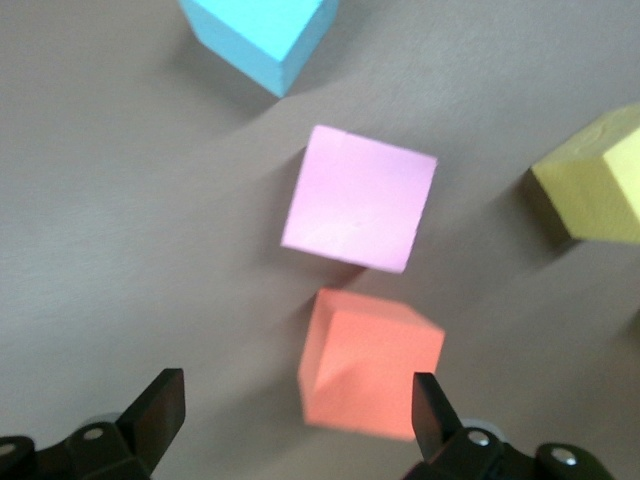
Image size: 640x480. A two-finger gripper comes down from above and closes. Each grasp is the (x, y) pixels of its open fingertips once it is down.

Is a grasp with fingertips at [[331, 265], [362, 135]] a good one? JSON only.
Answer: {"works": true}

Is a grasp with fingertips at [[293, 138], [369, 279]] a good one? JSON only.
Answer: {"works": true}

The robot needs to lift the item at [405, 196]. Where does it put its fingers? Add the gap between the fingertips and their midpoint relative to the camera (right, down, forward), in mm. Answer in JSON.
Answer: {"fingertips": [[275, 181], [421, 221]], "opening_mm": 86, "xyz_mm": [15, -24, 219]}

